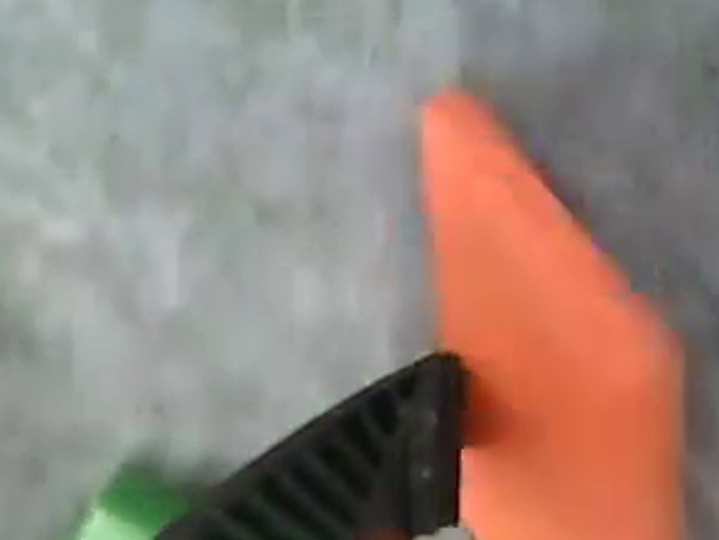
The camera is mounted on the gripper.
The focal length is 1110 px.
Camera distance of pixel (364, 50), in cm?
Approx. 11.3 centimetres.

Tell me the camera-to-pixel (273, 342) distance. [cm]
Approx. 12.6 centimetres.

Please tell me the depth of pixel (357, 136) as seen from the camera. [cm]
Approx. 11.6 centimetres.

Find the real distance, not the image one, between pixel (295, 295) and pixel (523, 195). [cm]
Approx. 3.0 centimetres.

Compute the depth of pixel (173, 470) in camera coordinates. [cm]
Approx. 13.3 centimetres.

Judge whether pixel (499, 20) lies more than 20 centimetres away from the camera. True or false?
False.

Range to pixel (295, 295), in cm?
Approx. 12.3 centimetres.

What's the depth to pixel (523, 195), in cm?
Approx. 10.7 centimetres.

